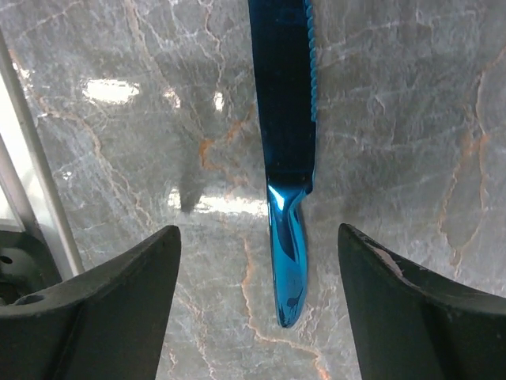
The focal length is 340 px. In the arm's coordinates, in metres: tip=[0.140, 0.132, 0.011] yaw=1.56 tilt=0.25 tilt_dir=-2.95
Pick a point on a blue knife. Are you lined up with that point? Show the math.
Blue knife: at (283, 119)
Spot straight below the gripper: (258, 220)
Offset right in the picture ≈ 0.010 m
Offset up in the picture ≈ 0.051 m
Picture right, in the arm's axes = (cos(yaw), sin(yaw)) = (cos(1.56), sin(1.56)) = (0.011, 1.000)
Picture up, in the arm's axes = (-sin(yaw), cos(yaw)) = (-1.000, 0.011)
Move = offset right × picture right + offset up × picture up = 0.010 × (0.011, 1.000) + 0.051 × (-1.000, 0.011) = (-0.051, 0.011) m
New position = tip + move = (0.140, 0.132) + (-0.051, 0.011) = (0.089, 0.143) m
Length of the move = √((-0.051)² + 0.011²) = 0.052 m
Lined up (within 0.02 m)? 0.052 ≥ 0.02, so no
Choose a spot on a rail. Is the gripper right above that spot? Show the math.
Rail: at (28, 158)
Spot straight below the gripper: (258, 220)
Offset right in the picture ≈ -0.095 m
Offset up in the picture ≈ 0.031 m
Picture right, in the arm's axes = (cos(yaw), sin(yaw)) = (cos(1.56), sin(1.56)) = (0.011, 1.000)
Picture up, in the arm's axes = (-sin(yaw), cos(yaw)) = (-1.000, 0.011)
Move = offset right × picture right + offset up × picture up = -0.095 × (0.011, 1.000) + 0.031 × (-1.000, 0.011) = (-0.032, -0.095) m
New position = tip + move = (0.140, 0.132) + (-0.032, -0.095) = (0.108, 0.037) m
Length of the move = √((-0.032)² + (-0.095)²) = 0.100 m
Lined up (within 0.02 m)? 0.100 ≥ 0.02, so no
